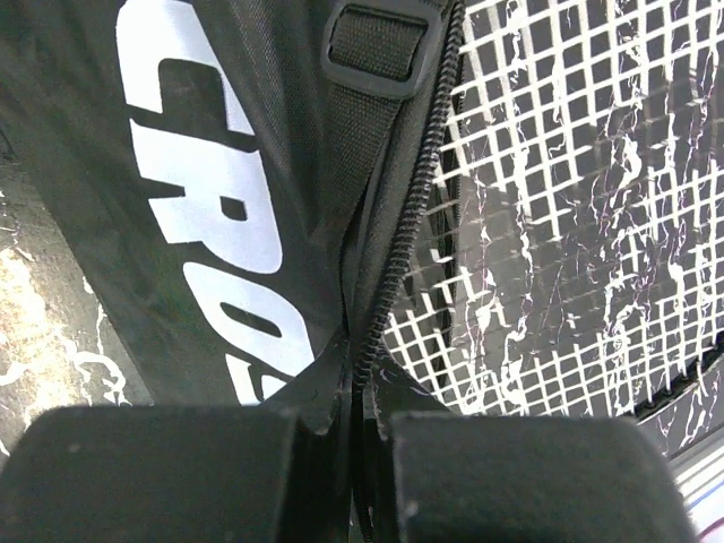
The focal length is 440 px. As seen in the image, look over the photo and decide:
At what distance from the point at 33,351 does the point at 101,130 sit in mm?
109

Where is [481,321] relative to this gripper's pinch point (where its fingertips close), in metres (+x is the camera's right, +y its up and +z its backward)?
(0.090, -0.015, -0.180)

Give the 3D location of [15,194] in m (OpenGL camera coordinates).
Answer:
(-0.152, 0.036, -0.190)

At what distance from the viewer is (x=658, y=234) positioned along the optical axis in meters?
0.407

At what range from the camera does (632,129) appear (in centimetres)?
35.9

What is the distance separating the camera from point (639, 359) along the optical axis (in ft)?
1.439

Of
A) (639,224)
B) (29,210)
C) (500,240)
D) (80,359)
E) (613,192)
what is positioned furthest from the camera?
(639,224)

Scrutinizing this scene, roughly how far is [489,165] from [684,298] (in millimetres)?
305

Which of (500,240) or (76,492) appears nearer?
(76,492)

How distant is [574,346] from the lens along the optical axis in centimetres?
38.6

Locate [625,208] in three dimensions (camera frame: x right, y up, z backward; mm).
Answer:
(225, 58, -376)

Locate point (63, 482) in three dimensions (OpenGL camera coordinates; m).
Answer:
(-0.021, -0.014, -0.030)

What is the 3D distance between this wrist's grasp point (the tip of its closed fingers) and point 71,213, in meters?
0.149

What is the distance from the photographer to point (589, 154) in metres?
0.342

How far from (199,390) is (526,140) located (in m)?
0.271

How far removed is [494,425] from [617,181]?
39.7cm

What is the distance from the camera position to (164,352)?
0.234 metres

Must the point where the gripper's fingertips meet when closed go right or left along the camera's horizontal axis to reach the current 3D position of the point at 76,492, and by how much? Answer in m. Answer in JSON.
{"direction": "left", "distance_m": 0.018}

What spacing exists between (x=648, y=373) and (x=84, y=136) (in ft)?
1.700

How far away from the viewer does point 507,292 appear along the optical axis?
1.098ft

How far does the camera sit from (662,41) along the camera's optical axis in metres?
0.351

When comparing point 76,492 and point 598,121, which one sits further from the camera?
point 598,121

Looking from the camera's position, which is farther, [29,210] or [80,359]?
[80,359]

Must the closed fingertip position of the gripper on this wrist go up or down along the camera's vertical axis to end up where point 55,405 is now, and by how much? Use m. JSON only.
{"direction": "down", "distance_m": 0.047}

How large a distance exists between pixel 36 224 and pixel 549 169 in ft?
1.046

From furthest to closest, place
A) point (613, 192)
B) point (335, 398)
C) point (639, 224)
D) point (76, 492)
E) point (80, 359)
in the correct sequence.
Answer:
point (639, 224) → point (613, 192) → point (80, 359) → point (335, 398) → point (76, 492)

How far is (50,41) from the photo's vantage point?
0.171 m
